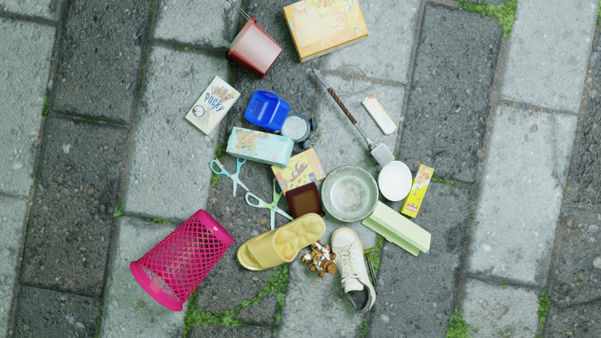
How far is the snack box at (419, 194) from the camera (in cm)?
121.1
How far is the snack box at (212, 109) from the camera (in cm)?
120.9
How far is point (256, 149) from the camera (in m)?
1.141
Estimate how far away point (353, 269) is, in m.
1.125
